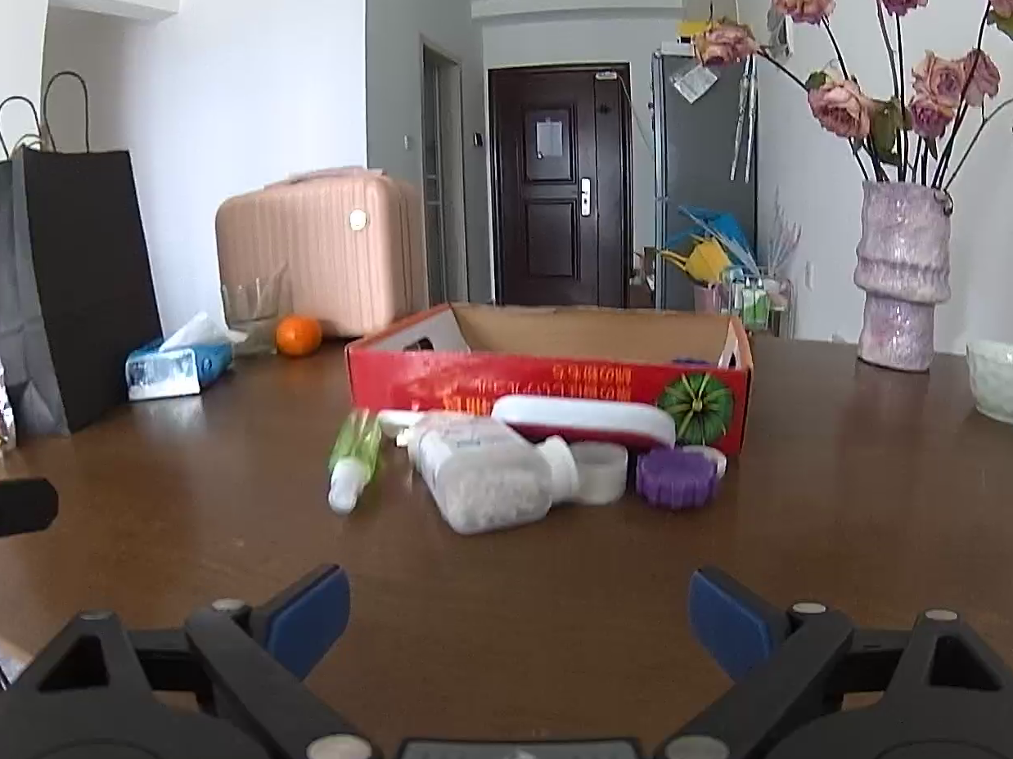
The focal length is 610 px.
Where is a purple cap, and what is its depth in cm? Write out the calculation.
Pixel: (676, 480)
Opposite edges: (636, 473), (717, 487)
Apparent size = sqrt((717 - 636)**2 + (487 - 473)**2) = 82 px
Physical size ~ 5.1 cm
Depth = focal length * physical size / apparent size = 610 * 5.1 / 82 = 37.9 cm
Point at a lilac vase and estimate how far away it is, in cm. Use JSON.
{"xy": [903, 254], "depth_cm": 60.5}
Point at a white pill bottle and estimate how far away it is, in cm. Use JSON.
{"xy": [485, 476], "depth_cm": 34.3}
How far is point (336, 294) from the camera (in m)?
0.806
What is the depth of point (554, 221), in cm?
476.0
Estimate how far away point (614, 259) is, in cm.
476.5
